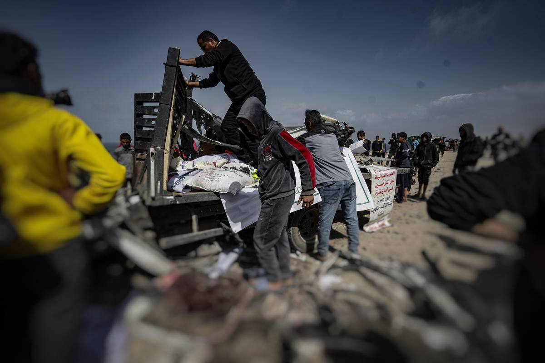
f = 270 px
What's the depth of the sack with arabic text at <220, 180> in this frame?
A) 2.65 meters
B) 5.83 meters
A)
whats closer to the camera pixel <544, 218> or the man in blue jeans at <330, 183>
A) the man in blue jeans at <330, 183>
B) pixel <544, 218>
B)
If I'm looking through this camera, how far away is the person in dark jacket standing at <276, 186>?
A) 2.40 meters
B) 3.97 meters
A)
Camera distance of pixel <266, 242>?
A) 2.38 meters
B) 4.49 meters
A)
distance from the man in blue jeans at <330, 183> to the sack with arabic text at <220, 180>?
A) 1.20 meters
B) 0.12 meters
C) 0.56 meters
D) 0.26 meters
A)
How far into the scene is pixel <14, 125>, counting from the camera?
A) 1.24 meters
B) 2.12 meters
A)
